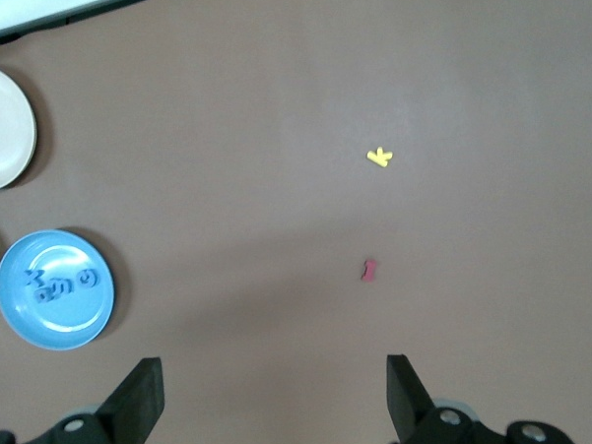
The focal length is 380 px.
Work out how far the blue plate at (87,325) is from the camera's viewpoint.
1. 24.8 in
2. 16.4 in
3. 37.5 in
1
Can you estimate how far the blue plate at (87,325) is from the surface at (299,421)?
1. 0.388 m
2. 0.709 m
1
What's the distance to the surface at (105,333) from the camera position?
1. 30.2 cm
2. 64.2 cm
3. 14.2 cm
2
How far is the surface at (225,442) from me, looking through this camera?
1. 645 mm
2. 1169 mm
1
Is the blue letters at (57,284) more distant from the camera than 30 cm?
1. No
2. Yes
2
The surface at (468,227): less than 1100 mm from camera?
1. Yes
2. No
1
